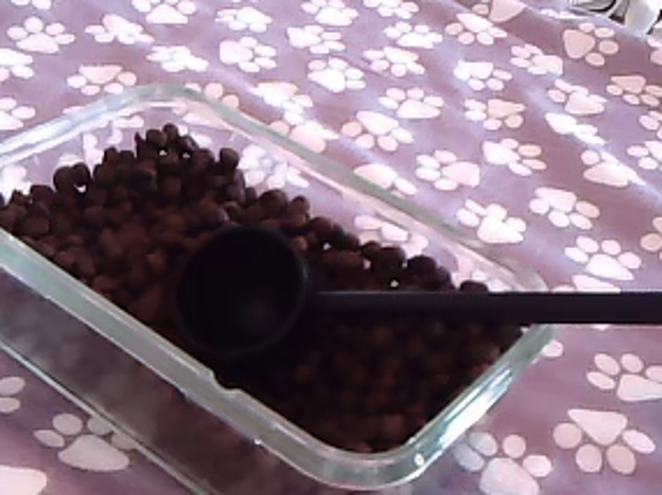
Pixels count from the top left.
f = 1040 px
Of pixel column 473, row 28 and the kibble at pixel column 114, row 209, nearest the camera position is the kibble at pixel column 114, row 209.
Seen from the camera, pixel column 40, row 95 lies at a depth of 51cm.
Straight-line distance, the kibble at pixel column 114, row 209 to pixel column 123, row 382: 9cm.
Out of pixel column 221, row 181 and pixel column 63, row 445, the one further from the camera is pixel column 221, row 181.
